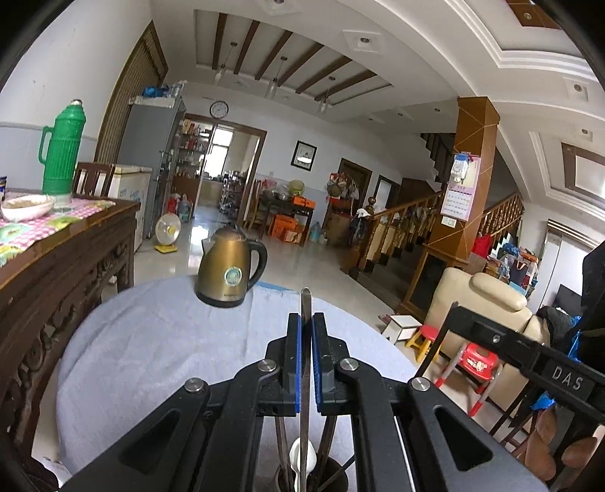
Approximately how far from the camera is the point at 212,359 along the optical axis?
0.420 metres

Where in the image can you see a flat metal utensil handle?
[305, 303]

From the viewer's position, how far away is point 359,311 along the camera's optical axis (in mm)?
2291

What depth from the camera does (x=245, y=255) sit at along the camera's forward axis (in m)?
0.639

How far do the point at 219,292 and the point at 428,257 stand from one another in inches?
90.15

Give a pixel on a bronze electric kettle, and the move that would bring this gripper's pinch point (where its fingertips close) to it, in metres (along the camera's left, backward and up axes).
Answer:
(229, 265), offset (0.192, -0.468, 0.020)

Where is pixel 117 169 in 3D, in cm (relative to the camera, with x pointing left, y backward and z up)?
(120.0, -107.2, 58.7)

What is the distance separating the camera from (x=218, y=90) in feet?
10.996

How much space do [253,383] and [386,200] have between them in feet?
20.364

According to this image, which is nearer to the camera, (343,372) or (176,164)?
(343,372)

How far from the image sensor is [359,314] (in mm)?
2248

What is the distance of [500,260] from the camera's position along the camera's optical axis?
2.611m

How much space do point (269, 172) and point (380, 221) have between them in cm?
247.8

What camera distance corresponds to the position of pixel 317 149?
15.027 feet

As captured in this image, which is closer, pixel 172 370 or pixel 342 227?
pixel 172 370

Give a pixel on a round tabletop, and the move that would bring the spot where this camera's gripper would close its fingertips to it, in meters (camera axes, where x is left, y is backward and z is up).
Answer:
[151, 341], offset (0.317, -0.265, -0.137)

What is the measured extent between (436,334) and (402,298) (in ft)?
3.002

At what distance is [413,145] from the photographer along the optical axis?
4.536 metres

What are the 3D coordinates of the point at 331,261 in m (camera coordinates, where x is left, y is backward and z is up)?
(-0.496, -3.928, -0.029)

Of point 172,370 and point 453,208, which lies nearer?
point 172,370
